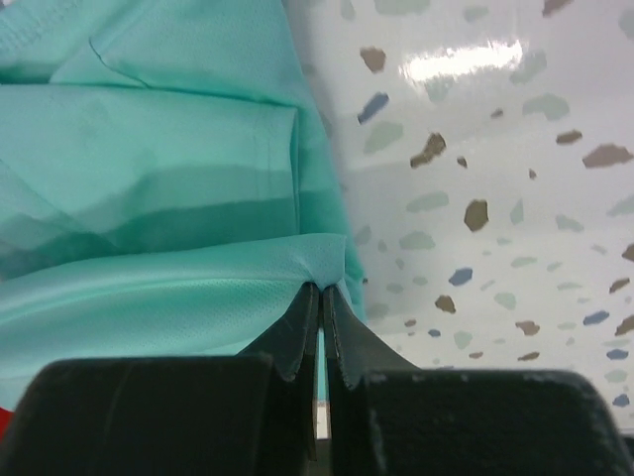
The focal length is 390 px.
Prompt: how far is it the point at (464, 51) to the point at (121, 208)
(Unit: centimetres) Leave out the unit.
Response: 17.3

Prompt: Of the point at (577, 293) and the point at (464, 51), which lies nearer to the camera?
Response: point at (464, 51)

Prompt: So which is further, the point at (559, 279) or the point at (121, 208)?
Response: point at (559, 279)

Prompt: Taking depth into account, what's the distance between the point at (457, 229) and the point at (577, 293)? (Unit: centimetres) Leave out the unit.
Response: 9.6

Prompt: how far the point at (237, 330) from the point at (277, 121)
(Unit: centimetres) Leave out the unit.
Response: 8.9

